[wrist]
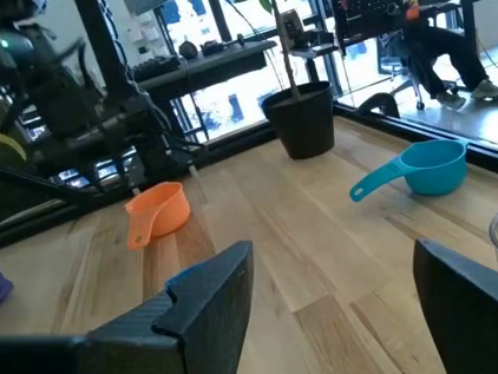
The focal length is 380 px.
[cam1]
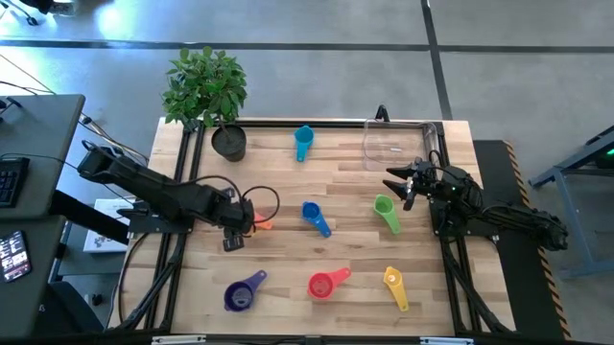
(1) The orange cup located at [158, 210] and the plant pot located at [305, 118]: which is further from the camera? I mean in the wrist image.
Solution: the plant pot
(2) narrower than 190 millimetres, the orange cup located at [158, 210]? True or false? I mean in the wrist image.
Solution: true
